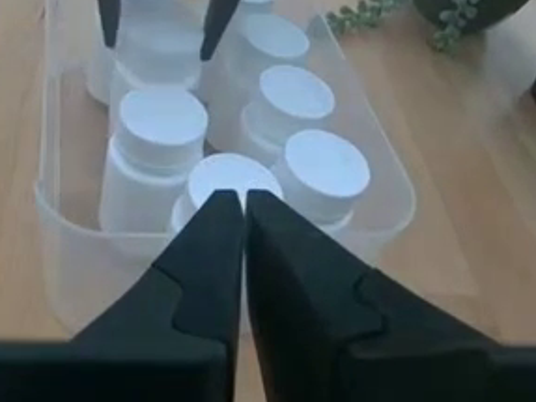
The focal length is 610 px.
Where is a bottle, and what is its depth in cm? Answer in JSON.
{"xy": [290, 107], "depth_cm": 25.9}
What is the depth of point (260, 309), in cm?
8.9
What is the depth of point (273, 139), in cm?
26.6
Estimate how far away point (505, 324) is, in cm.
28.6
